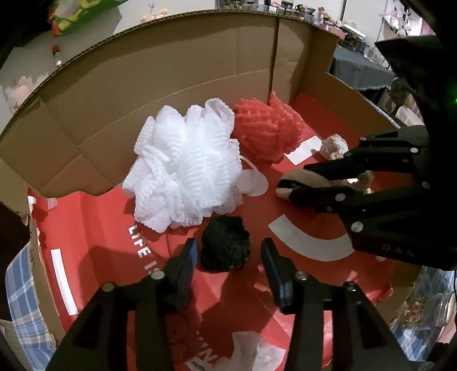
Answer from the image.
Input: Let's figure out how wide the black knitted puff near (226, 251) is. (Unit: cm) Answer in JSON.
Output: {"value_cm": 3}
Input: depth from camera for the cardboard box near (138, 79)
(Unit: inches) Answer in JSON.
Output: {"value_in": 4}
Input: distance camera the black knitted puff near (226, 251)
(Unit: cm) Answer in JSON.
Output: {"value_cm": 10}
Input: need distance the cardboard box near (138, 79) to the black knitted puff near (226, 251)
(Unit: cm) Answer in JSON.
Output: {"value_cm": 14}
